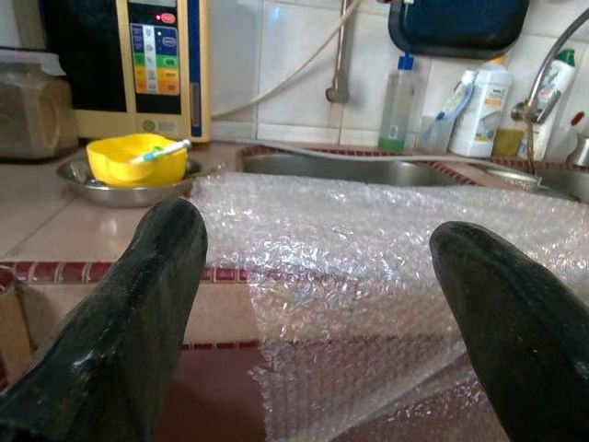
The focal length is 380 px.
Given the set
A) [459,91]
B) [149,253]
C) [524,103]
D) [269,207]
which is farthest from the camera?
[524,103]

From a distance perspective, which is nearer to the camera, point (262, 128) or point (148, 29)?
point (148, 29)

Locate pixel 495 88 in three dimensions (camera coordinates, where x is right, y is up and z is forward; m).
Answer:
(0.442, 0.289, 0.806)

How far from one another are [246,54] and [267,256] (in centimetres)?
59.0

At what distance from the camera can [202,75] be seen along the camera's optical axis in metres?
0.619

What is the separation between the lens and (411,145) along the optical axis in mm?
906

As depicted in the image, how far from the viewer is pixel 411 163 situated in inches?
31.50

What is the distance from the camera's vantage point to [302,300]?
31.9 cm

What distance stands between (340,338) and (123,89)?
521 mm

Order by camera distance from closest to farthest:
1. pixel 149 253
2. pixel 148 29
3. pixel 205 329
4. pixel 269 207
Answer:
1. pixel 149 253
2. pixel 205 329
3. pixel 269 207
4. pixel 148 29

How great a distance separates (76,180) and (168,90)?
0.258 m

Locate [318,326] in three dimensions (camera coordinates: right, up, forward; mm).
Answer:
(21, -94, 327)

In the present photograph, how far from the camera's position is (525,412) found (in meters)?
0.066

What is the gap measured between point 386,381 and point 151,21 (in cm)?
59.7

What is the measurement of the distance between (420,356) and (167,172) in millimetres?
325

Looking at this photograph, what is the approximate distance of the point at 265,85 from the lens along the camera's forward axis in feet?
2.601

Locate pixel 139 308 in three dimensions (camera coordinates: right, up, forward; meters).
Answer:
(-0.026, -0.015, 0.063)

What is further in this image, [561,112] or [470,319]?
[561,112]

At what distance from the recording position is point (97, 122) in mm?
606

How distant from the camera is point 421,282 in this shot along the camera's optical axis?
1.084 feet

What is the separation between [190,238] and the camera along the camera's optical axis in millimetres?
89

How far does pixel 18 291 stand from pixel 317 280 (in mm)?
237

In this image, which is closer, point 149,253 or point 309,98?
point 149,253
